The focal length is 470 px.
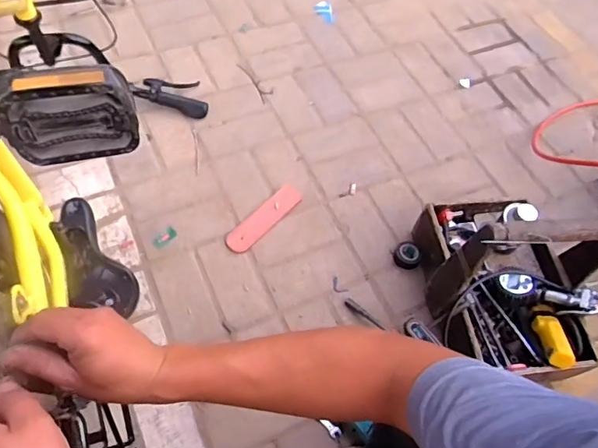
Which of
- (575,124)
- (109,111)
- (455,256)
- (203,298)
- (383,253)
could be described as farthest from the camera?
(575,124)

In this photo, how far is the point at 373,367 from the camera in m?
0.391

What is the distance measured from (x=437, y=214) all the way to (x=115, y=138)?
2.184 feet

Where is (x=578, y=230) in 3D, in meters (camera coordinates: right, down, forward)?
(0.407, 0.009, 0.683)

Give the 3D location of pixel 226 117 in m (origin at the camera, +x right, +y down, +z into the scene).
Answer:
(-0.172, -0.253, 1.124)

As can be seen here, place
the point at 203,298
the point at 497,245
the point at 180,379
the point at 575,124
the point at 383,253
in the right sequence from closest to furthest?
the point at 180,379 < the point at 497,245 < the point at 203,298 < the point at 383,253 < the point at 575,124

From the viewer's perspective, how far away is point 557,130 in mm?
1153

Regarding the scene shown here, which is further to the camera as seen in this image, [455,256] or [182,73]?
[182,73]

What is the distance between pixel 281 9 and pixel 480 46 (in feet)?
1.804

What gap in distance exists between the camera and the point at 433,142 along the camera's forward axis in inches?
44.08

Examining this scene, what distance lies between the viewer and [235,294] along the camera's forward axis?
2.904 feet

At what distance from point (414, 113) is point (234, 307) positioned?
25.76 inches

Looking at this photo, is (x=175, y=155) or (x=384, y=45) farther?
(x=384, y=45)

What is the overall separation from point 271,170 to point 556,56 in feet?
2.776

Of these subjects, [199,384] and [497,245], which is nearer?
[199,384]

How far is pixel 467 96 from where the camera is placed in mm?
1210

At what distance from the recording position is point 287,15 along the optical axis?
1.313m

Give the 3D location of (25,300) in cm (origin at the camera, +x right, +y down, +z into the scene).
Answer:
(-24.1, 6.7, 41.1)

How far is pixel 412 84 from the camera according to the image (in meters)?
1.210

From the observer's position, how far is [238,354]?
416 millimetres

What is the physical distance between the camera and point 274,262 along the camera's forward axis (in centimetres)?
93.0

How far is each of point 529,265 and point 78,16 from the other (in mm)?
1237

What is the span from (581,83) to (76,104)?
1.331 metres
